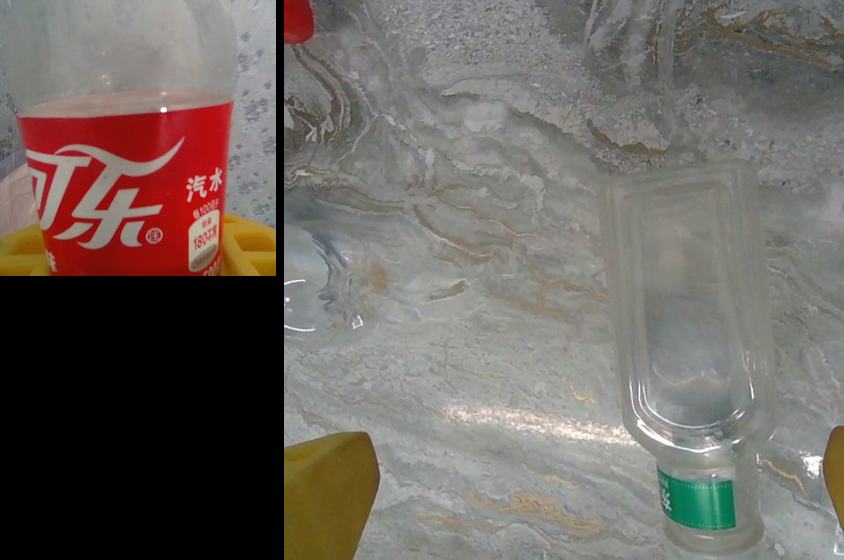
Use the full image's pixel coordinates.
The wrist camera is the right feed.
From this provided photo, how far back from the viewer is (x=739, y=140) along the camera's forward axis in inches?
7.64

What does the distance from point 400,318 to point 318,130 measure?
0.117 meters

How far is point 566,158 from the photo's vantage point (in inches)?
8.67

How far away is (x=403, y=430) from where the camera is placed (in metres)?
0.264

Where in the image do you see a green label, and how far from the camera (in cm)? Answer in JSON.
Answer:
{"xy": [701, 501], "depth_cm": 16.3}

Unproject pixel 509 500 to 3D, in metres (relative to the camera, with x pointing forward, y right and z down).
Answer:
(0.245, -0.029, 0.118)

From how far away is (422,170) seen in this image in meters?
0.247

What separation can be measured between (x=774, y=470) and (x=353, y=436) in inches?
7.22

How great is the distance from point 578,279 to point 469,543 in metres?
0.161

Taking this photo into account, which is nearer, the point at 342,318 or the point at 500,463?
the point at 500,463

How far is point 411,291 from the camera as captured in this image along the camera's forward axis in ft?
0.836

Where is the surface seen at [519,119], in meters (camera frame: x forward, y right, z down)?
(0.227, -0.021, -0.079)

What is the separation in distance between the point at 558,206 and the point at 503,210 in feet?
0.096

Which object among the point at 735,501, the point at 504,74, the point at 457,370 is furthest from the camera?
the point at 457,370

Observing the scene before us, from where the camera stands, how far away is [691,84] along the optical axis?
0.652 ft

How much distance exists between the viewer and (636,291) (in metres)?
0.214

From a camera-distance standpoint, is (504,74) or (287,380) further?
(287,380)

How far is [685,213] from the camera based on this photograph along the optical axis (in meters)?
0.204
